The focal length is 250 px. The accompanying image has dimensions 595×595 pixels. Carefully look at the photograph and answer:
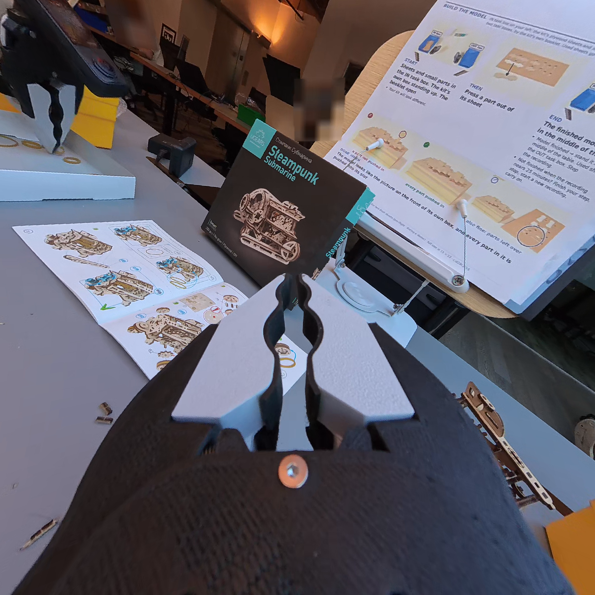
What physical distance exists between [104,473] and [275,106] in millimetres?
2382

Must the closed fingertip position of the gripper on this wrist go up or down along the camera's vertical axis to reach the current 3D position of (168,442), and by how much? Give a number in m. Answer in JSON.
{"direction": "down", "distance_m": 0.047}

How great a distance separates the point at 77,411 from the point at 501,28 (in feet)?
1.74

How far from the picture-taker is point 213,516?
0.04 metres

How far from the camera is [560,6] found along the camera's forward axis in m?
0.26

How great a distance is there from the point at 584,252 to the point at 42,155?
68.3cm

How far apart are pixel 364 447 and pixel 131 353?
0.20 m

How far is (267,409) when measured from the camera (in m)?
0.07

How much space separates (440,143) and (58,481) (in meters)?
0.44

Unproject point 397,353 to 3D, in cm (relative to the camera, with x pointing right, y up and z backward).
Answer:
(3.3, -1.8, -8.3)

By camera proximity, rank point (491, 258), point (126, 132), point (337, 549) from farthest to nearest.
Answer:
point (126, 132)
point (491, 258)
point (337, 549)

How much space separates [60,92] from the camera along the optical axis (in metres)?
0.33

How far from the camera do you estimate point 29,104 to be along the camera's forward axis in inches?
12.20

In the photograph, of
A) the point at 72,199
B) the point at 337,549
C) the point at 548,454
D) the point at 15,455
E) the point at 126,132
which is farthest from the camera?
the point at 126,132

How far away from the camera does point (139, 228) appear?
33.3cm

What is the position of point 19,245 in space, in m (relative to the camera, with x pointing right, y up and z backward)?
(-0.262, 0.049, -0.235)

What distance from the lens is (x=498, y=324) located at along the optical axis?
11.109 ft

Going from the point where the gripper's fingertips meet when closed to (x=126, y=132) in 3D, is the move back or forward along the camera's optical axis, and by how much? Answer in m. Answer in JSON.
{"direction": "forward", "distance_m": 0.449}

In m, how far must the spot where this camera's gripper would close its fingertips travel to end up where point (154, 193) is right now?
0.40

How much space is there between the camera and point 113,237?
11.75 inches

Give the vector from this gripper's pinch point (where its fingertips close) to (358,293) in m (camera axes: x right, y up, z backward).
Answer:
(0.110, -0.006, -0.291)

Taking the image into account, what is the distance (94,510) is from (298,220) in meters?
0.29

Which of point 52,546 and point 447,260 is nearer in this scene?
point 52,546

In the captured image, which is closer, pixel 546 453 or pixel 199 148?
pixel 546 453

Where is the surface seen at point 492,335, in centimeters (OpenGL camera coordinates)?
(230.4, -44.8, -294.8)

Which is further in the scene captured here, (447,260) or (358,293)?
(358,293)

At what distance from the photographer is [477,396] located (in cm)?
22.2
